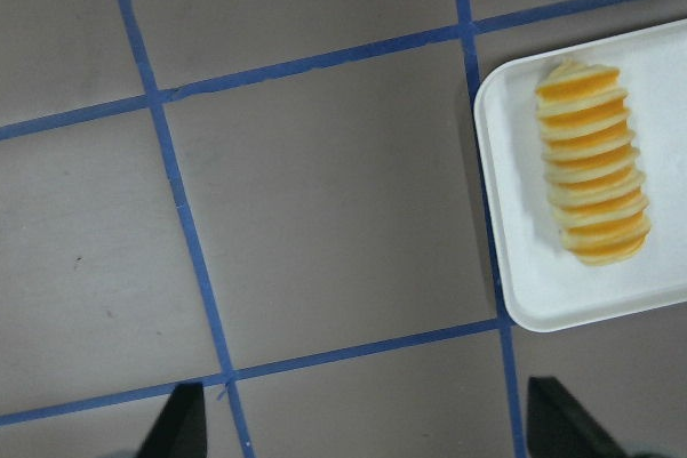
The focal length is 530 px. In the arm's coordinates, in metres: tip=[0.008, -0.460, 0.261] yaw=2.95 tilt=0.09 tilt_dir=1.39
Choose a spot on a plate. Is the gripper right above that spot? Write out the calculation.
Plate: pixel (553, 292)
Where the gripper would land: (339, 213)
Offset right in the image ≈ 0.178 m
Offset up in the image ≈ -0.071 m
Image right, in the arm's axes = (cos(yaw), sin(yaw)) = (cos(2.95), sin(2.95)) = (-0.982, 0.190)
Image up, in the arm's axes = (-sin(yaw), cos(yaw)) = (-0.190, -0.982)
Move = offset right × image right + offset up × image up = 0.178 × (-0.982, 0.190) + (-0.071) × (-0.190, -0.982) = (-0.161, 0.104) m
Goal = tip + move = (0.008, -0.460) + (-0.161, 0.104) = (-0.153, -0.356) m
Distance to move = √((-0.161)² + 0.104²) = 0.192 m
Lined up (within 0.02 m)? 0.192 ≥ 0.02, so no
